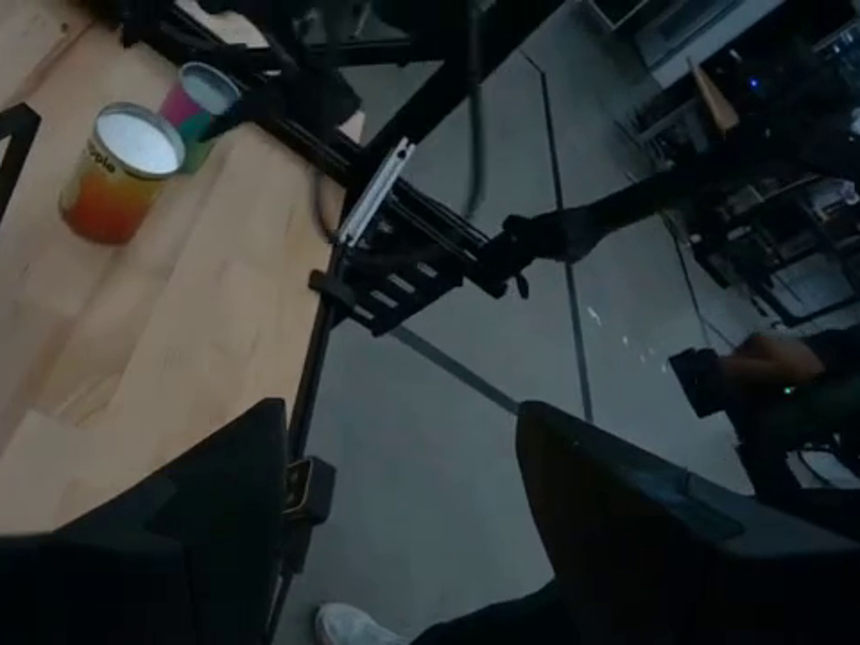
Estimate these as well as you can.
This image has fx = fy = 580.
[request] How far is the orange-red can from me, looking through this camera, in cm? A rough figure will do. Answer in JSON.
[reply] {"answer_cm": 44}
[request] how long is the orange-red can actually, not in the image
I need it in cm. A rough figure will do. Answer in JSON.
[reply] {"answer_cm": 12}
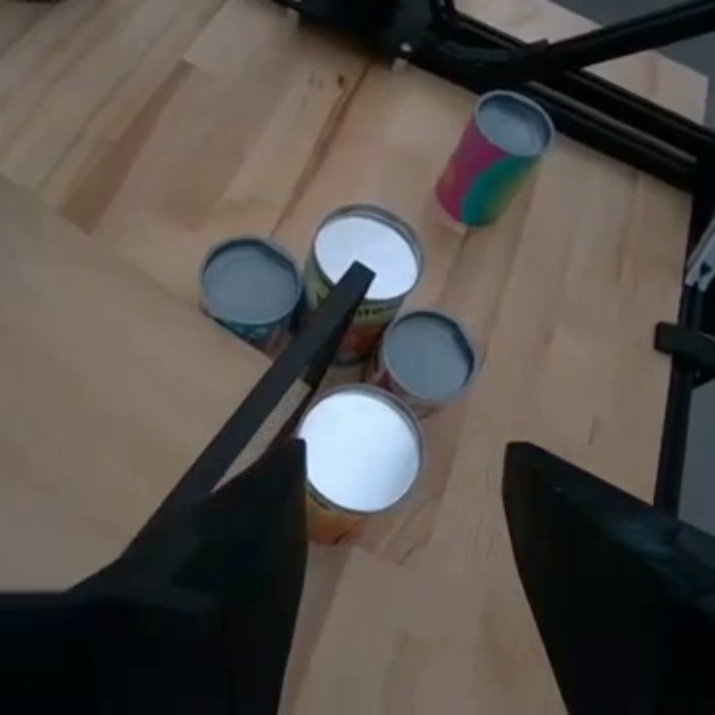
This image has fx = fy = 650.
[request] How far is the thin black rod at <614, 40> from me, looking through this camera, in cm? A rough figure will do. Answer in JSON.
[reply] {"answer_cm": 53}
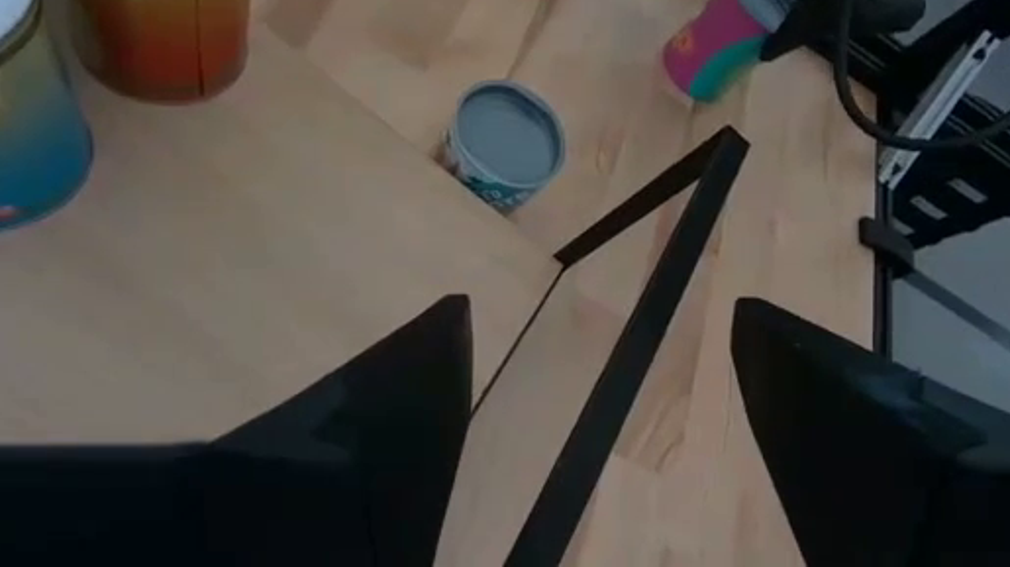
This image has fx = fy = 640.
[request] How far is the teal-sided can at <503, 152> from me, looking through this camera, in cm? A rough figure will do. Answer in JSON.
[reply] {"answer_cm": 34}
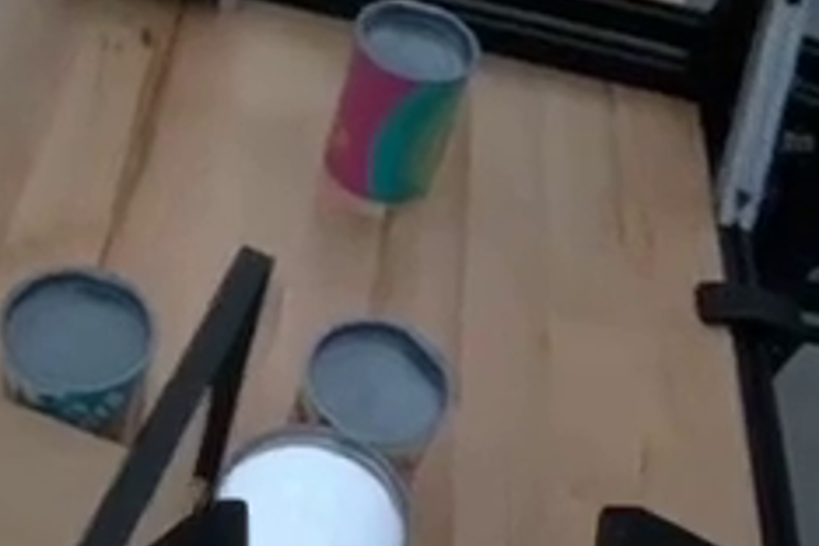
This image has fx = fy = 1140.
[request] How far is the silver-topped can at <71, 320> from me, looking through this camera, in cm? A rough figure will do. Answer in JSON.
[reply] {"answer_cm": 47}
